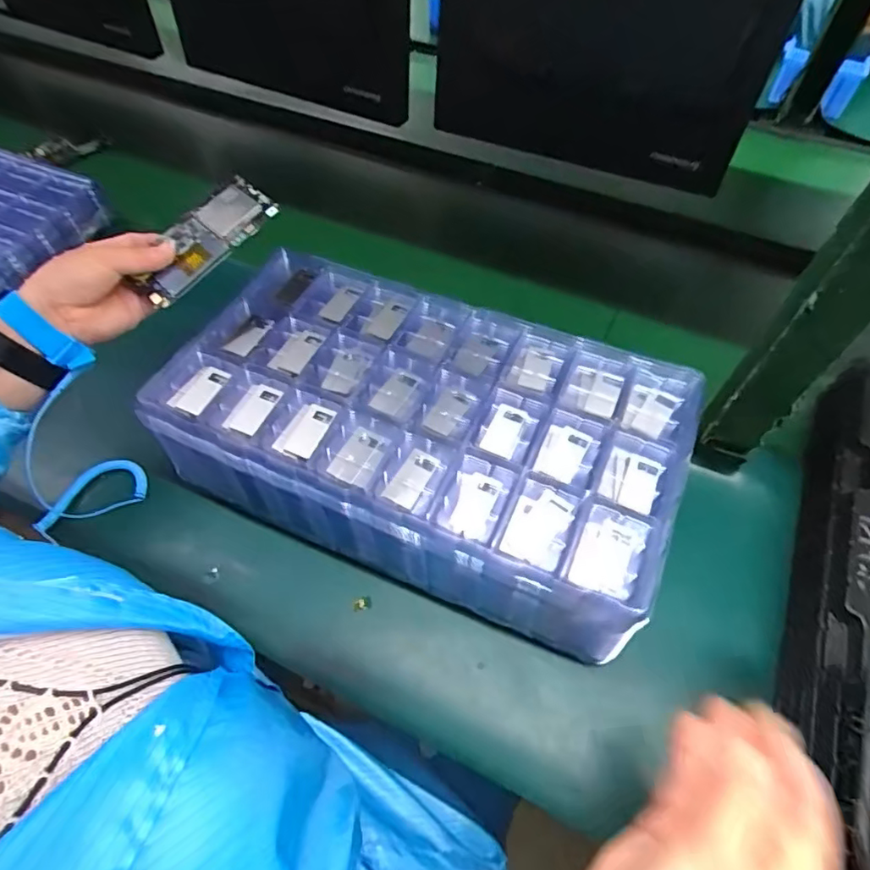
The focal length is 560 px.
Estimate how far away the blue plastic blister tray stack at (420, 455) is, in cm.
47.6
